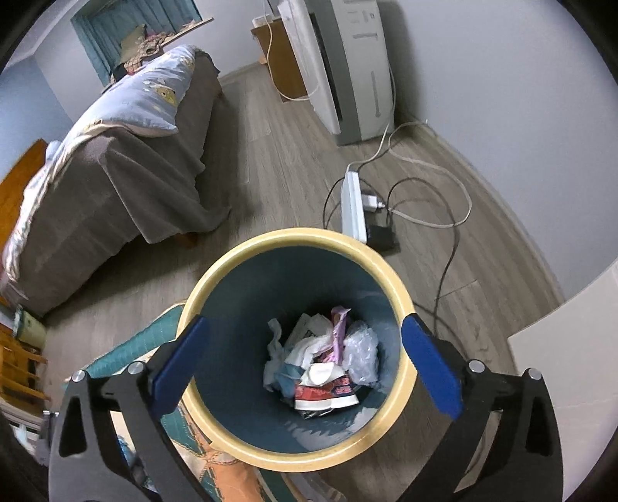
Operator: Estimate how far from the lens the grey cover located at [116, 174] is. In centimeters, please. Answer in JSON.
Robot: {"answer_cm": 40.8}
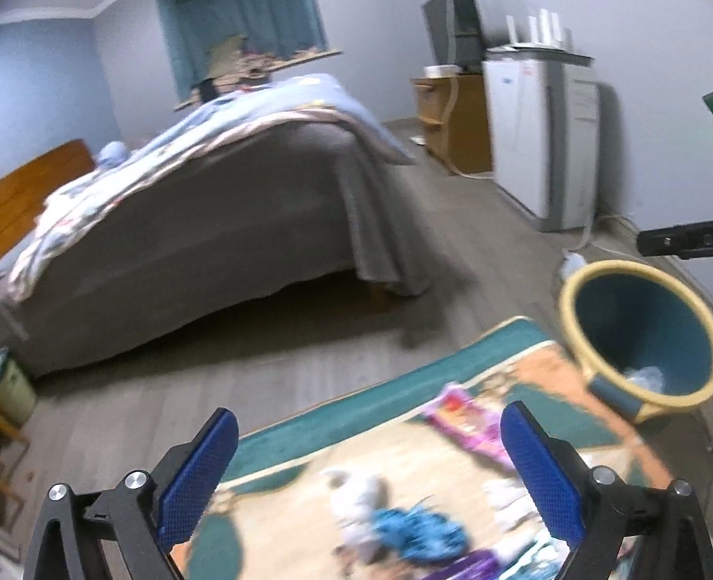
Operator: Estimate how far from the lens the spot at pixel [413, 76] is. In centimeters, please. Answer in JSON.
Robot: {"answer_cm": 253.7}
